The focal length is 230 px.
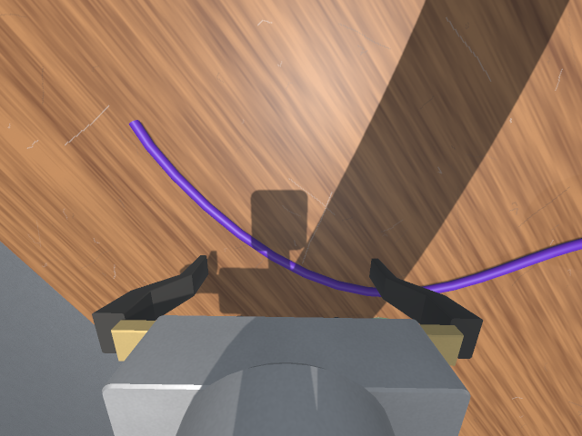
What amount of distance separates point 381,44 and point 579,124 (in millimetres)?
125

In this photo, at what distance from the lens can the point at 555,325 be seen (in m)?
0.169

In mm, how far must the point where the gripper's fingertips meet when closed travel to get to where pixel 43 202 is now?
177

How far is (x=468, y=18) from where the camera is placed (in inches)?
4.80

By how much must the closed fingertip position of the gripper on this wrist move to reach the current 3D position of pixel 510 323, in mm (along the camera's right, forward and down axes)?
(164, 28, 49)

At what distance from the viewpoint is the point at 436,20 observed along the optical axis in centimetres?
12.3

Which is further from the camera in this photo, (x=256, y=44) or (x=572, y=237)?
(x=572, y=237)

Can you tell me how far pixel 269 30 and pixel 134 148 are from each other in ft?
0.357

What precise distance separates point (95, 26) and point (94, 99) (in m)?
0.038

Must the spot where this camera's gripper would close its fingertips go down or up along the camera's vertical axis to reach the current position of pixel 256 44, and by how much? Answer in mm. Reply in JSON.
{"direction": "up", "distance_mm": 127}

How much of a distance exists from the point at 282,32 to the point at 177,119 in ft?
0.258

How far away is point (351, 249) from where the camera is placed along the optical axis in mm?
160

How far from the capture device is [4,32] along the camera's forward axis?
13.3cm

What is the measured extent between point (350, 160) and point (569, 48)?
4.99 inches

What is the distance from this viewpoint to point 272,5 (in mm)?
124

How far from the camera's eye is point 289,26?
126 mm

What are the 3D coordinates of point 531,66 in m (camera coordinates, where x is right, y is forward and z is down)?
(0.132, 0.127, -0.083)

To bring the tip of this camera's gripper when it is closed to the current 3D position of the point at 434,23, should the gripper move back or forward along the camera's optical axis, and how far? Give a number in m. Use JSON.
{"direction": "back", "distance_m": 0.019}

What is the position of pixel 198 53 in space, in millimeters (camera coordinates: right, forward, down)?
(-53, 132, -94)

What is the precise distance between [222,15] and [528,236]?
0.762 ft

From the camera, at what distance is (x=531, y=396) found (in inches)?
7.41

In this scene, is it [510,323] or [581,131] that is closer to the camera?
[581,131]

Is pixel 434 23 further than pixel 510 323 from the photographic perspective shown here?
No

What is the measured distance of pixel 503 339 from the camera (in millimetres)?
175

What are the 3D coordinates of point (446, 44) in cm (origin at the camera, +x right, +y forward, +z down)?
(8.5, 12.5, -9.4)
